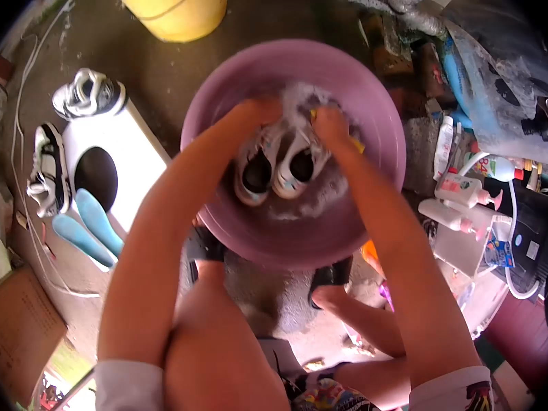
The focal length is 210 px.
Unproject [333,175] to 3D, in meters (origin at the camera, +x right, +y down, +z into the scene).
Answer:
(0.156, -0.079, 0.535)

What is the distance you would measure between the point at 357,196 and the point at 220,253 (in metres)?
0.359

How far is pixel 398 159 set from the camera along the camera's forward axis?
0.415 meters

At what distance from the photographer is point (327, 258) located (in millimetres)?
423

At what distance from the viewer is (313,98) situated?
468mm

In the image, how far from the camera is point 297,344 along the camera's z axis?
77.1cm

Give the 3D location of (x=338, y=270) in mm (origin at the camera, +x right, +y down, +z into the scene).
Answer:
(190, 190, 578)

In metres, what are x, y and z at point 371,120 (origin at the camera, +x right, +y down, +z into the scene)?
(0.231, -0.203, 0.432)

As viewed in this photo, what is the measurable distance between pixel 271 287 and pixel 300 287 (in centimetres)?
9.8

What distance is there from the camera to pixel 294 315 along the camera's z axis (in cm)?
70.3

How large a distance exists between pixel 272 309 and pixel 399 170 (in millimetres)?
594

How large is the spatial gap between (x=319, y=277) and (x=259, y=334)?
341 millimetres

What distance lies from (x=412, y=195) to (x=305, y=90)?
15.36 inches

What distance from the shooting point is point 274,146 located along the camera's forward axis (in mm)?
457

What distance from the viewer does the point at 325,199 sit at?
54.6cm

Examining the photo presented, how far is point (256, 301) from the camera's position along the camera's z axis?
25.64 inches

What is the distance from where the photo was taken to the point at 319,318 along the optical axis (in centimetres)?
72.7
